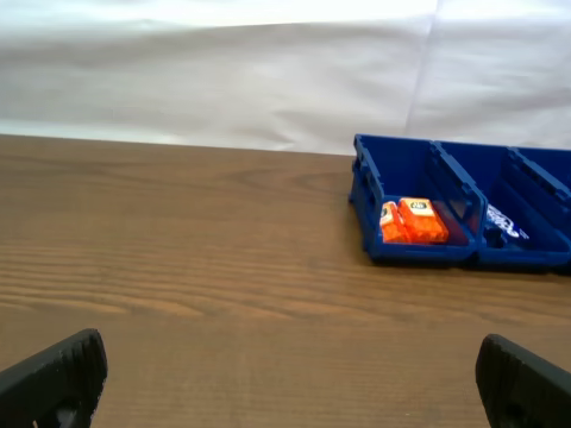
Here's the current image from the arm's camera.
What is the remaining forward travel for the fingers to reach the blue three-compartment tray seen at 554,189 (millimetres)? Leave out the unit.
305
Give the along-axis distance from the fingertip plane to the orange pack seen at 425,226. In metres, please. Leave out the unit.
0.281
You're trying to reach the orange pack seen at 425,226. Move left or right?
right
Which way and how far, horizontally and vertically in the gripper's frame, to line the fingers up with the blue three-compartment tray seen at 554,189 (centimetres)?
right: 25.6, down: 7.6
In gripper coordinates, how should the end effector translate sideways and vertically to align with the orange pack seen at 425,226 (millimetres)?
right: 126, down: 110
